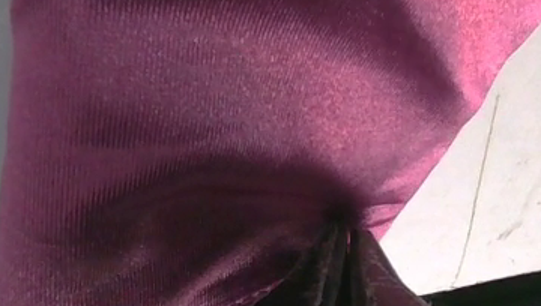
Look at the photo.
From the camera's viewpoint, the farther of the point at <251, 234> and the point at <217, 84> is the point at <251, 234>.
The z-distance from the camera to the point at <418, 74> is 115 mm.
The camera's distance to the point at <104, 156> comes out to 99 mm.
